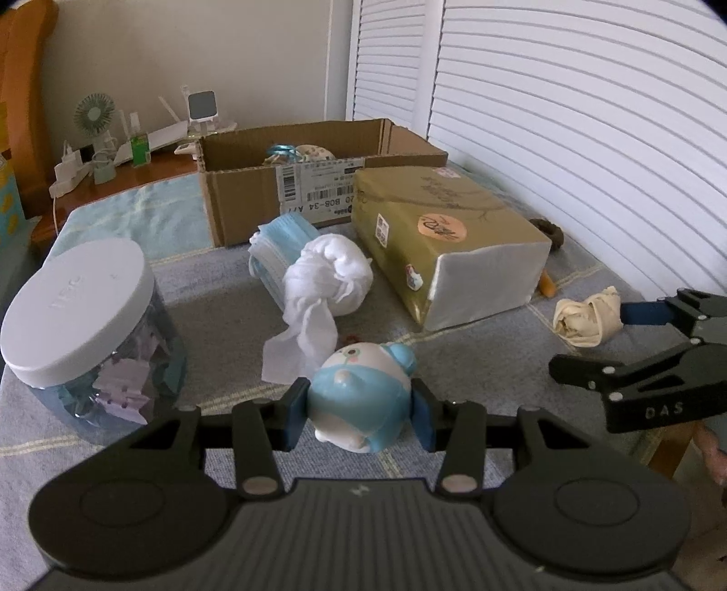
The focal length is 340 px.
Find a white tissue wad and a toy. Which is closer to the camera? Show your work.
White tissue wad: at (326, 284), depth ≈ 17.5 cm
Toy: at (359, 394), depth ≈ 12.1 cm
Comparison: 12.1 < 17.5
Closer: toy
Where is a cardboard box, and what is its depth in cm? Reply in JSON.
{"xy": [246, 193], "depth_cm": 24.0}
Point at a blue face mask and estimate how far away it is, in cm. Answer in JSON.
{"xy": [276, 247], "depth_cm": 21.7}
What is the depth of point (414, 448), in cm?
15.3
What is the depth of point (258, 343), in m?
0.20
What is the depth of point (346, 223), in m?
0.30
